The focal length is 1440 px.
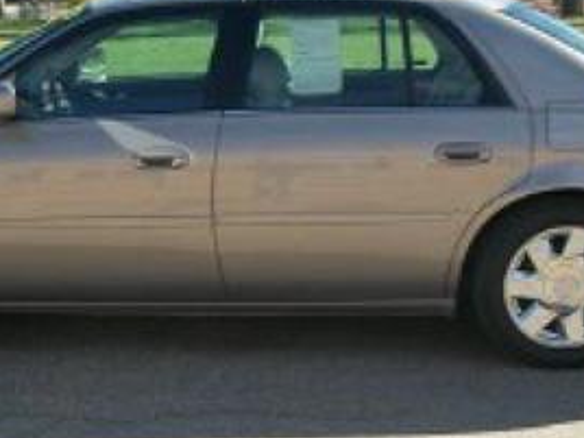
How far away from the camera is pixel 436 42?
19.6 ft

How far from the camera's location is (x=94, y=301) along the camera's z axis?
602 centimetres

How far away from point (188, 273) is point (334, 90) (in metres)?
0.96

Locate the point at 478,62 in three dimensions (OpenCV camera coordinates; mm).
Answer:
(756, -638, 5926)

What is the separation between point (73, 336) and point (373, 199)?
160 cm

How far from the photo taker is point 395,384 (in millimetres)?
5741

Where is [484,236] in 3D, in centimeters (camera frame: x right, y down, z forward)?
(78, 7, 590)

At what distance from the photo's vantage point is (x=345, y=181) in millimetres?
5813

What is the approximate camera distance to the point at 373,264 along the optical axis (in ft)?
19.3

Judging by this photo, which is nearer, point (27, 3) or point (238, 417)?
point (238, 417)

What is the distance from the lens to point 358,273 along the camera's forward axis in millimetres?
5895

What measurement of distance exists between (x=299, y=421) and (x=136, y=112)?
1.51m

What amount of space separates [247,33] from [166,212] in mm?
830

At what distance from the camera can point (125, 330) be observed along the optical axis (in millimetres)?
6584

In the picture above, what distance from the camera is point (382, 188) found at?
582 cm

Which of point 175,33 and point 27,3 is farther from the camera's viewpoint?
point 27,3

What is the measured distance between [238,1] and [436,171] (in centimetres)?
112

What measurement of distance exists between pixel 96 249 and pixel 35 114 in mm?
624

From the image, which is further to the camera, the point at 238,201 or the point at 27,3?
the point at 27,3

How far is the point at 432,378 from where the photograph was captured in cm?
581

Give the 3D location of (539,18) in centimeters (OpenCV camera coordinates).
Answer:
(106, -86, 627)
